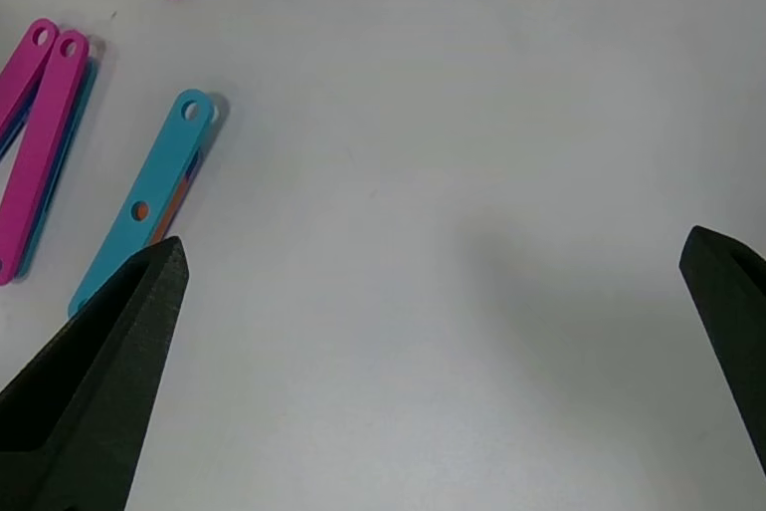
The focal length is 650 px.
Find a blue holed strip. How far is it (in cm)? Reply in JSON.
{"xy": [90, 71], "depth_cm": 32.2}
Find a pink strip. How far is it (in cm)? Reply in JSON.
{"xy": [24, 69], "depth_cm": 32.1}
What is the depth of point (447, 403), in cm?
24.7
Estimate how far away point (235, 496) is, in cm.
26.7
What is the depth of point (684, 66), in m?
0.238
